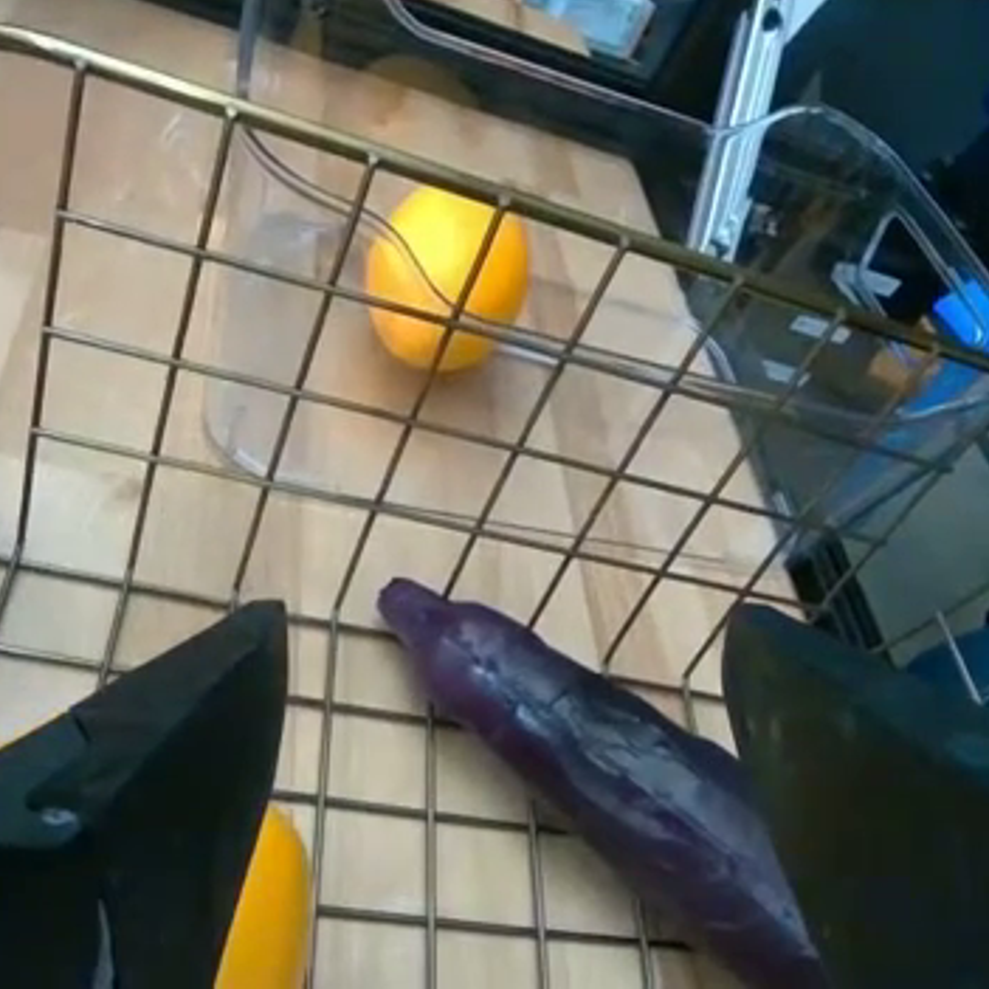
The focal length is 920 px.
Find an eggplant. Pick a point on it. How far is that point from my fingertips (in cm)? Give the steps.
Where the fingertips would meet: at (507, 649), depth ≈ 11.0 cm
Eggplant: at (598, 742), depth ≈ 23.1 cm
Ahead = object depth - fingertip depth = 23.1 - 11.0 = 12.1 cm
Right of the fingertips ≈ 3.5 cm
Down from the fingertips ≈ 4.5 cm
Total distance = sqrt(ahead^2 + right^2 + down^2) = sqrt(12.1^2 + 3.5^2 + 4.5^2) = 13.4 cm
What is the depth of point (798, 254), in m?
0.39
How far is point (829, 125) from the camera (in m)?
0.36
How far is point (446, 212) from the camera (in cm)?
31.3
